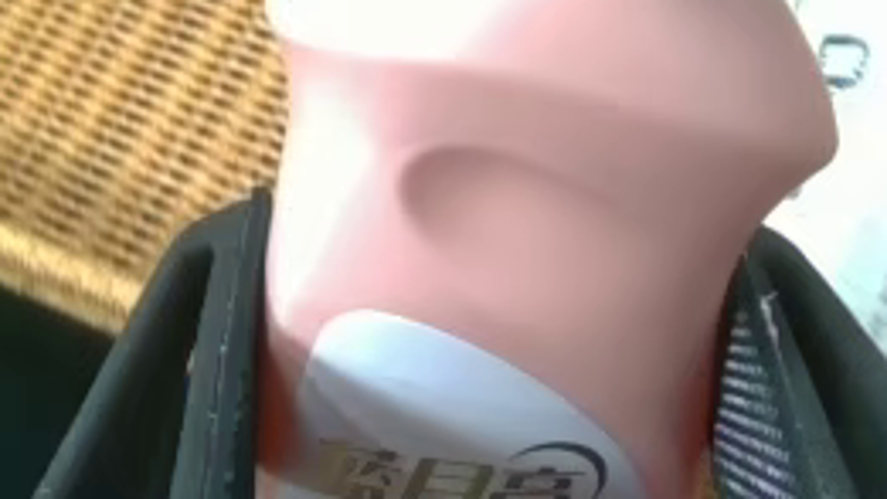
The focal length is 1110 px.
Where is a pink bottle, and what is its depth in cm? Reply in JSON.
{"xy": [562, 110], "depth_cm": 8.6}
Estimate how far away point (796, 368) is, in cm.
9.7
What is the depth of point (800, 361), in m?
0.10
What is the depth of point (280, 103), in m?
0.34
